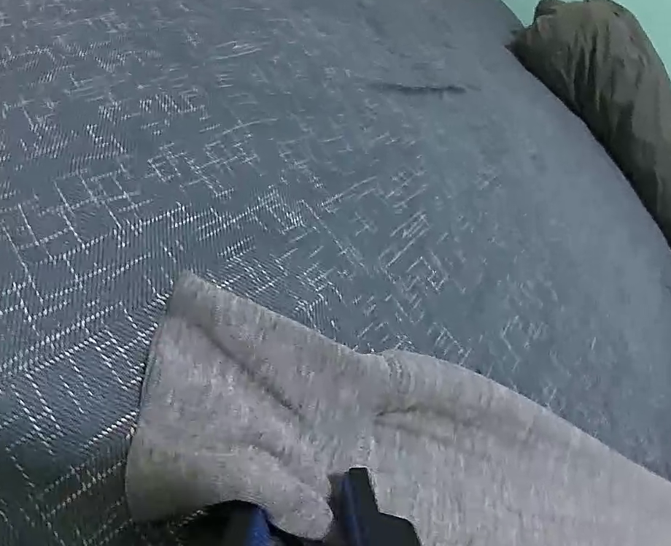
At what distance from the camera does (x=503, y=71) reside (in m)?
0.56

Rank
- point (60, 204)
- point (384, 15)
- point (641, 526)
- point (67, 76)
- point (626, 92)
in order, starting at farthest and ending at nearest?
point (626, 92), point (384, 15), point (641, 526), point (67, 76), point (60, 204)

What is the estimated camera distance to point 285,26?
0.26 m

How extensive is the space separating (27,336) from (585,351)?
0.970ft

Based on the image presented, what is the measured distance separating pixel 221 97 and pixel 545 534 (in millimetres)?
230

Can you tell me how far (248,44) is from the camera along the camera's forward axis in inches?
8.58

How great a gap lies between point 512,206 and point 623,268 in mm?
226

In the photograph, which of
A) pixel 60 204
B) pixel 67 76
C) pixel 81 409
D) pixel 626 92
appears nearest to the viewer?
pixel 81 409

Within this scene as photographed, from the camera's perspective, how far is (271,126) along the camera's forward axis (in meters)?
0.19

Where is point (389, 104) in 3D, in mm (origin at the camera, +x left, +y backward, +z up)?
(-35, -270, 107)

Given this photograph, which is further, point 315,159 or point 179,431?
point 315,159

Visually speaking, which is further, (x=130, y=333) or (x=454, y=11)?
(x=454, y=11)

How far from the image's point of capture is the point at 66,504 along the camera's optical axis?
0.257 ft

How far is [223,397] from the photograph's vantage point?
4.44 inches

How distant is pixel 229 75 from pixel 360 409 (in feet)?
0.52

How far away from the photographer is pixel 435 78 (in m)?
0.36

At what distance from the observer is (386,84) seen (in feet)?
0.95

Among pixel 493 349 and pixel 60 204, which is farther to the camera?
pixel 493 349

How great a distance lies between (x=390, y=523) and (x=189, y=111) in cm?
15.9

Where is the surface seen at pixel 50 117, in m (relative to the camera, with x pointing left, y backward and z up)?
(0.095, -0.127, 0.059)

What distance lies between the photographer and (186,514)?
0.292 ft

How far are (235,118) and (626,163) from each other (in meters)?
0.76

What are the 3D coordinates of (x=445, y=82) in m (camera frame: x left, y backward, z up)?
(-0.099, -0.372, 0.175)
